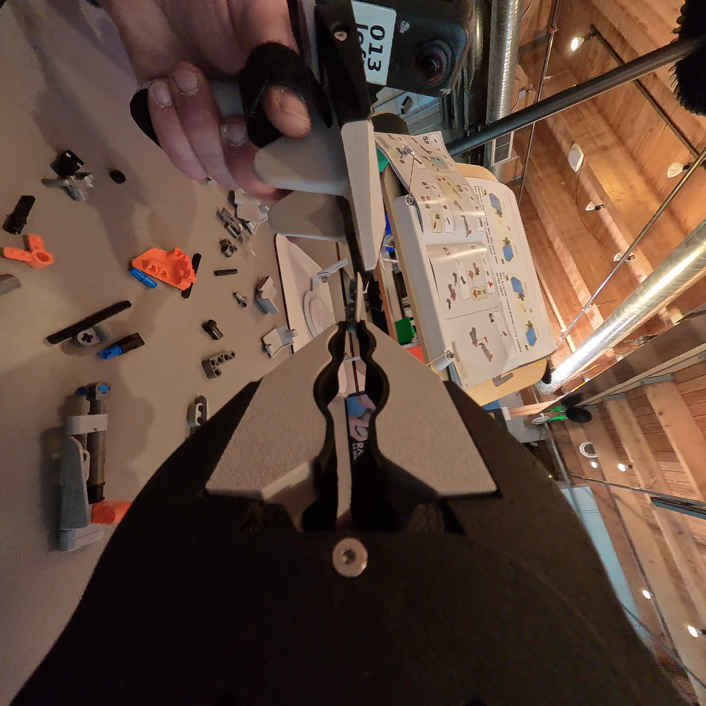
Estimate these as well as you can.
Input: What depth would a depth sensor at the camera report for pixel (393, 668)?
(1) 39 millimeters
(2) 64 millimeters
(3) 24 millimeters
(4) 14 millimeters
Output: (1)
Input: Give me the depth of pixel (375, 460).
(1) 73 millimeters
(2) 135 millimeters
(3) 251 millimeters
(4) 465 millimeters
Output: (1)
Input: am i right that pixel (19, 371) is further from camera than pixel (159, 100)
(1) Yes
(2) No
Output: (2)
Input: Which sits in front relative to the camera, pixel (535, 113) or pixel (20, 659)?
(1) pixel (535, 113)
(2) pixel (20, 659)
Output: (2)
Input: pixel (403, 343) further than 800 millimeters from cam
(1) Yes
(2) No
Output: (1)
